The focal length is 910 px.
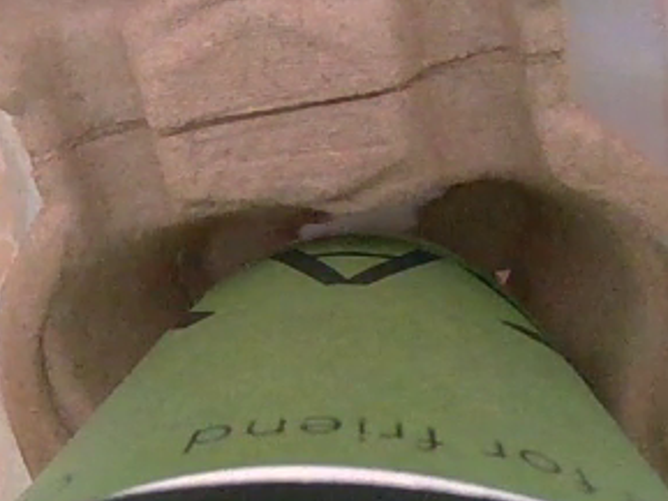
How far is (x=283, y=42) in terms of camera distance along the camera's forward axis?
4.29 inches

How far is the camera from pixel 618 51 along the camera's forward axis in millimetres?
150

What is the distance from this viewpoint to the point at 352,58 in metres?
0.109

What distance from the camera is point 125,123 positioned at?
0.117 meters

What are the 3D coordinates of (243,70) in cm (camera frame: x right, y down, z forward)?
(-1.1, -2.1, 11.1)

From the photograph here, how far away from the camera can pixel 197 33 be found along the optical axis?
4.34 inches

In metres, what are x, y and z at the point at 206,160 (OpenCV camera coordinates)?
(-0.016, -0.011, 0.114)

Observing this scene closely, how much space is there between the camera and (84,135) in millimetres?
118

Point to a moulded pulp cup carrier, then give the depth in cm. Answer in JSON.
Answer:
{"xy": [273, 58], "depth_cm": 11.0}

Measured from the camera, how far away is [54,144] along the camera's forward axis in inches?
4.64

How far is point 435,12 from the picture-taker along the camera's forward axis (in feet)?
0.359
